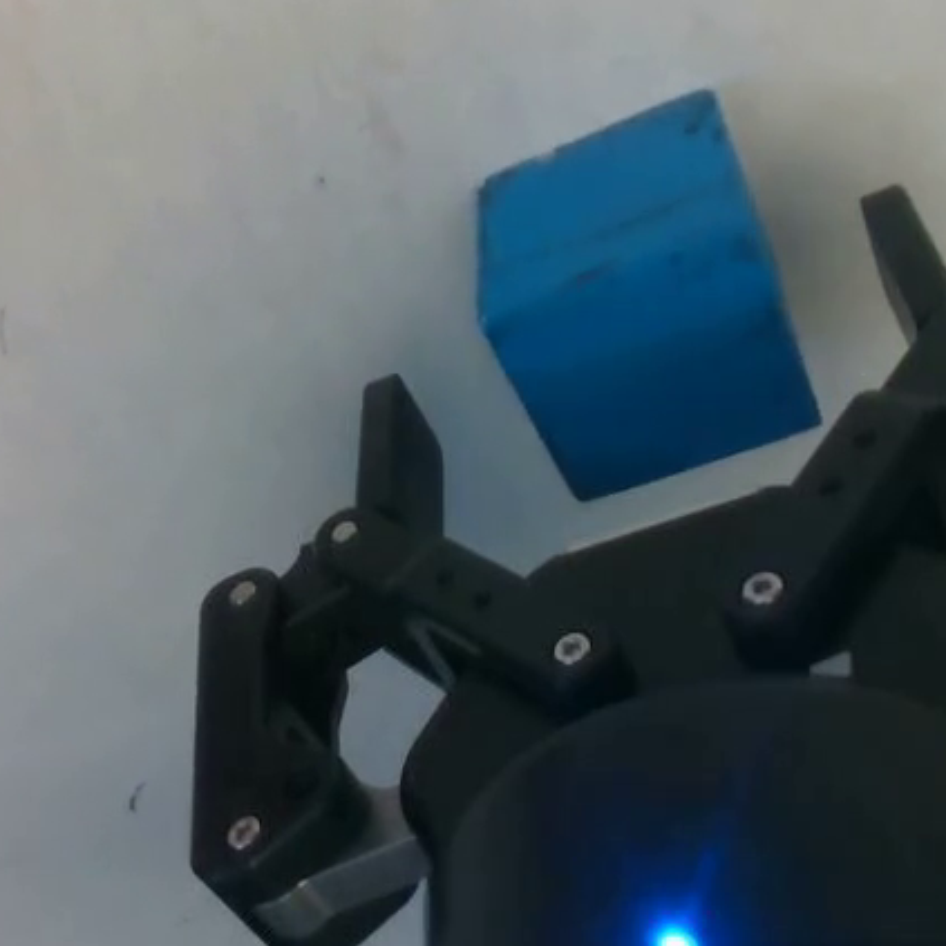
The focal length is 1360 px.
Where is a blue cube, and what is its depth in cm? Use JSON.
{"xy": [636, 323], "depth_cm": 23.7}
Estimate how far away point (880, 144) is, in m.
0.270
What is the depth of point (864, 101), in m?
0.264
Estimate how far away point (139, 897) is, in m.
0.454
